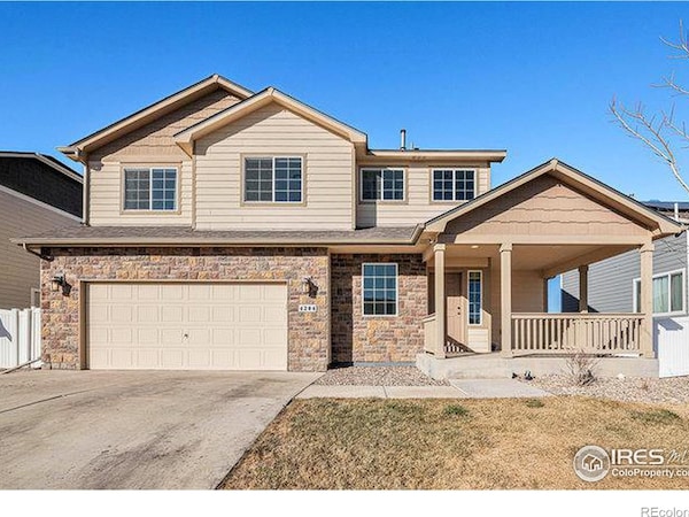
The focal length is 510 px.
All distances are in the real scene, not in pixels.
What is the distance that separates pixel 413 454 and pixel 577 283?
1684cm

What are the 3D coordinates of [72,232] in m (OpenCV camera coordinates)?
(-6.87, -0.66, 12.95)

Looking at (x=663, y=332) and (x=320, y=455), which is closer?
(x=320, y=455)

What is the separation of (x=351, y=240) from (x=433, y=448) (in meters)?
6.84

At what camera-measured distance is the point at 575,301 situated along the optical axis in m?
20.4

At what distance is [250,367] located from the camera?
12.3m

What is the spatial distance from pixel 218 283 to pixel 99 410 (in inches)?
202

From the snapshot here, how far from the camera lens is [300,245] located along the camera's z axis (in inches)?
482

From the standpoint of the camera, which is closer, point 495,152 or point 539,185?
point 539,185

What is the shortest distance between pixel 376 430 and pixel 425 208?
8364mm

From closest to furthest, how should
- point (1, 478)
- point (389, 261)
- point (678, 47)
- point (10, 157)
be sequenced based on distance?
point (1, 478) < point (678, 47) < point (389, 261) < point (10, 157)

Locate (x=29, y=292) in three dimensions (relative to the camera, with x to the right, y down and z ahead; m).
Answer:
(-10.52, 1.13, 17.08)

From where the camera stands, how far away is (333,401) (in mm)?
8103

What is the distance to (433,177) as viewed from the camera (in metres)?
13.9

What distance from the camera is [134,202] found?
1384 cm

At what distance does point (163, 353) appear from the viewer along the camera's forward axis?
489 inches

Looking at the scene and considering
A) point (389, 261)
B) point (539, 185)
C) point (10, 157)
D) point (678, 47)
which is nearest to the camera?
point (678, 47)

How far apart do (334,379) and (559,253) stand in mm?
6357

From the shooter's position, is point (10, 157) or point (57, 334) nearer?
point (57, 334)

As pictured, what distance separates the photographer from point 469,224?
35.6ft

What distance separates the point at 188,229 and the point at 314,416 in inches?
306

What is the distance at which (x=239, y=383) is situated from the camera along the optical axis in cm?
1021

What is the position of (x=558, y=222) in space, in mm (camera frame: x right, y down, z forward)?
(4575, -774, 10877)
